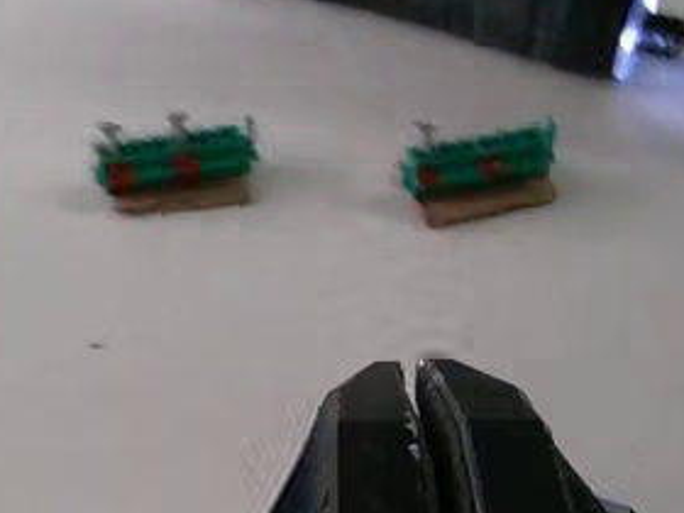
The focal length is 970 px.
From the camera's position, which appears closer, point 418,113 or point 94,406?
point 94,406

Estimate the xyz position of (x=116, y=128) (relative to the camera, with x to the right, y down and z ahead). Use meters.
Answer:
(-0.073, -0.041, 0.314)

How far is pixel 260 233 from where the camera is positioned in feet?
0.927

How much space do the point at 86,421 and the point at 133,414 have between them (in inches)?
0.44

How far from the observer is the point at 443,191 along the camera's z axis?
0.956 feet

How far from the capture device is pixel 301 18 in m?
0.368

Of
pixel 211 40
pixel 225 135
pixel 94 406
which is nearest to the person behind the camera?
pixel 94 406

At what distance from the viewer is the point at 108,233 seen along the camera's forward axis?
0.280 meters

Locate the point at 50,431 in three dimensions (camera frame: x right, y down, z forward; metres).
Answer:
(-0.070, 0.042, 0.228)

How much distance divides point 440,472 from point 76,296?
20.2 cm

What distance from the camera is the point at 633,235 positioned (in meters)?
0.286

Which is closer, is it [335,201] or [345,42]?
[335,201]

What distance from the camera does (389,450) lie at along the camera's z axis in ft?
0.243

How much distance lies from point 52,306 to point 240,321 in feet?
0.168

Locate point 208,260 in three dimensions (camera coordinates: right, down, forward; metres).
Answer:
(-0.038, 0.001, 0.274)

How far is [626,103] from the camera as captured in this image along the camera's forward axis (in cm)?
33.5

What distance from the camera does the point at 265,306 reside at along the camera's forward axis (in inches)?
10.29

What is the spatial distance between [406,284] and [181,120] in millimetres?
95

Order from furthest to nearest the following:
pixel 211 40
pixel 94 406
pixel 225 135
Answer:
pixel 211 40, pixel 225 135, pixel 94 406

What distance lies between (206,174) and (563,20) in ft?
0.418

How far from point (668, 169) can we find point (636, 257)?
46mm

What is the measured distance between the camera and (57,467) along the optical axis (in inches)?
8.70
